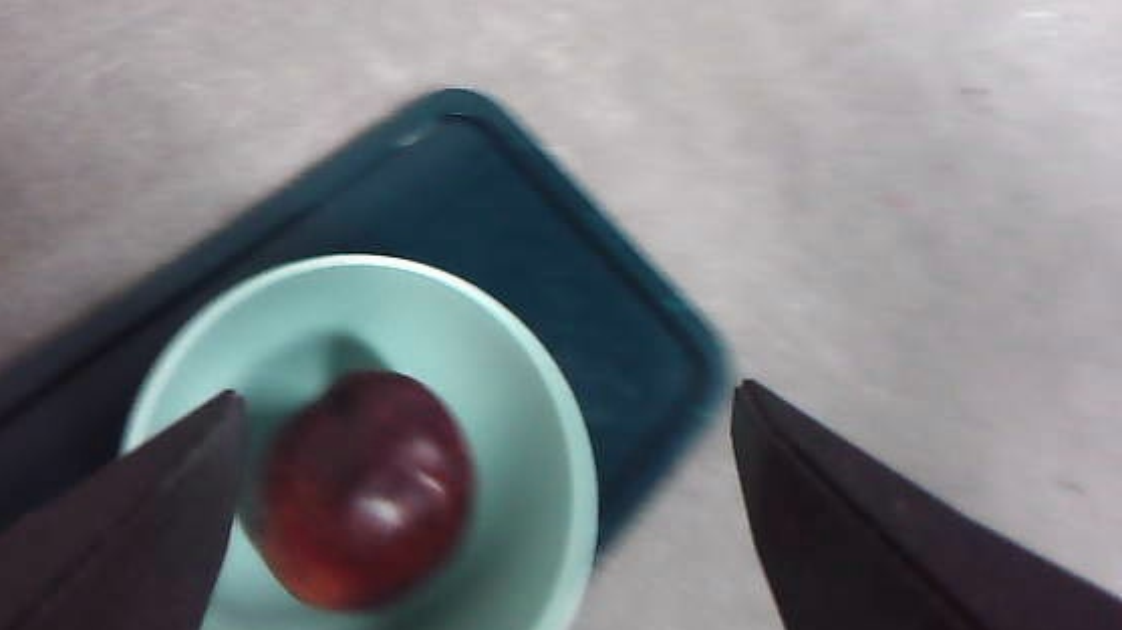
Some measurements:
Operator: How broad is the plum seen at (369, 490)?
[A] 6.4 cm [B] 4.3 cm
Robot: [A]
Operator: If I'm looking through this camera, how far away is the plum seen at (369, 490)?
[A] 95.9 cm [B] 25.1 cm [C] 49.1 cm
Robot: [B]
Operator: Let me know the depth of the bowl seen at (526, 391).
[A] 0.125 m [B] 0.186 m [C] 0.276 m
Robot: [C]
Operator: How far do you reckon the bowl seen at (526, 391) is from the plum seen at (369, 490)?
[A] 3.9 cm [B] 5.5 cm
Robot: [B]
